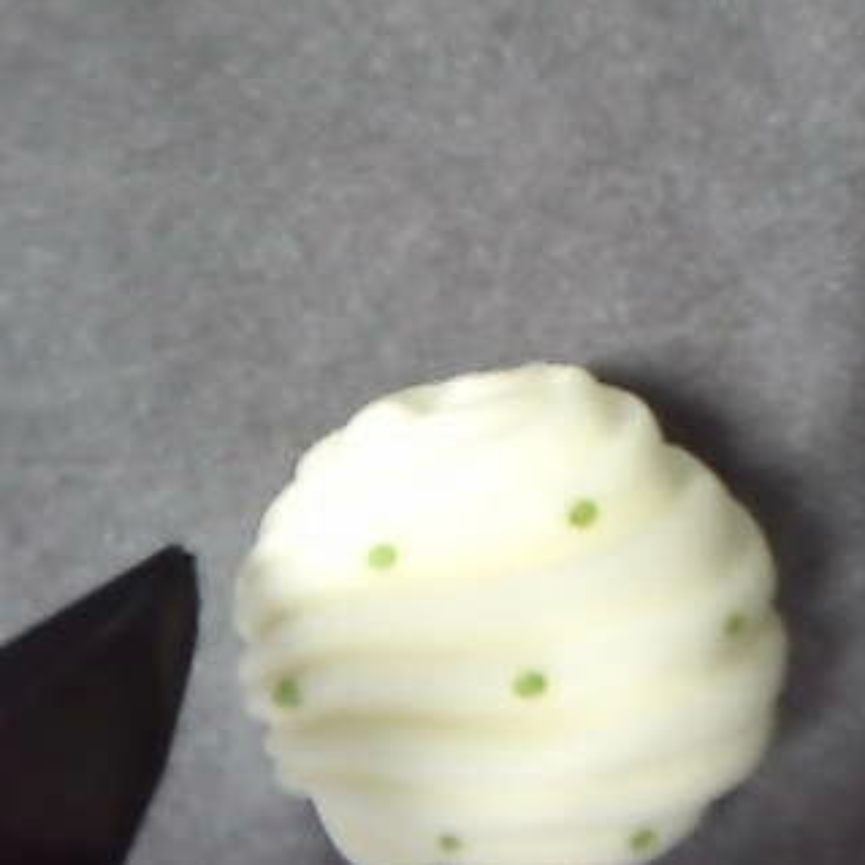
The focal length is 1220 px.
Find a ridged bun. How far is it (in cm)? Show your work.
Pixel: (513, 662)
Edge pixels: (313, 448), (692, 828)
Apparent size = sqrt((692 - 313)**2 + (828 - 448)**2) = 537 px
True size ~ 5.3 cm
Distance = focal length * true size / apparent size = 1220 * 5.3 / 537 = 12.0 cm
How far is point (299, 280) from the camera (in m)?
0.151
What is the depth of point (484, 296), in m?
0.150
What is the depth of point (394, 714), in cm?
11.5
